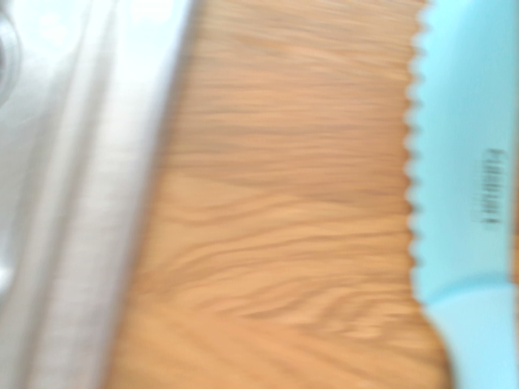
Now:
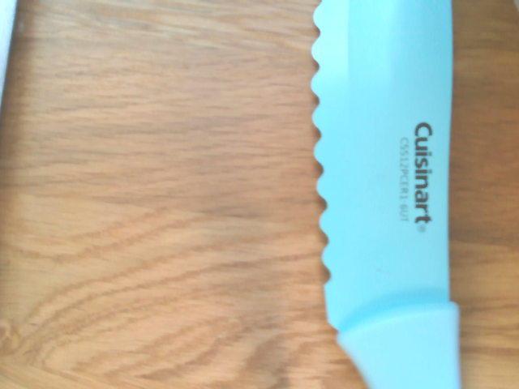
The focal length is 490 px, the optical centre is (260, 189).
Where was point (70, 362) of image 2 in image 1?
[193, 301]
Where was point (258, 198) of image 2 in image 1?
[343, 191]
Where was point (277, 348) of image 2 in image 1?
[348, 302]
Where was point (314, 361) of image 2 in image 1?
[374, 315]
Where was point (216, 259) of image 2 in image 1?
[308, 233]
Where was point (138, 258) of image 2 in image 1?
[249, 227]
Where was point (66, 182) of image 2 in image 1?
[200, 166]
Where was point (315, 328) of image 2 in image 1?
[377, 289]
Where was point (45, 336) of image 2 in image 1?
[175, 280]
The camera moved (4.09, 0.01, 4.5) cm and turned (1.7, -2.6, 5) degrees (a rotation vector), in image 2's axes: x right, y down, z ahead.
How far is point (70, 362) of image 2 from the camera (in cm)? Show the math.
Same point in image 1: (193, 301)
Lens distortion: small
Corrected for the turn = (193, 301) rotated by (-1.7, 2.6, -5) degrees = (226, 320)
Disparity in x = 226 − 70 = 156 px
Pixels from centre = 226 − 260 = -34 px
Depth = (focal length × move right − pixels from centre × move ahead) / disparity = (490 × 4.09 − (-34) × 4.5) / 156 = (2004.1 − (-153)) / 156 = 2157.1 / 156 = 13.8 cm
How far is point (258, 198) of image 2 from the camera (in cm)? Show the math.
Same point in image 1: (343, 191)
Lens distortion: small
Corrected for the turn = (343, 191) rotated by (-1.7, 2.6, -5) degrees = (367, 197)
Disparity in x = 367 − 258 = 109 px
Pixels from centre = 367 − 260 = 107 px
Depth = (focal length × move right − pixels from centre × move ahead) / disparity = (490 × 4.09 − 107 × 4.5) / 109 = (2004.1 − 481.5) / 109 = 1522.6 / 109 = 14.0 cm
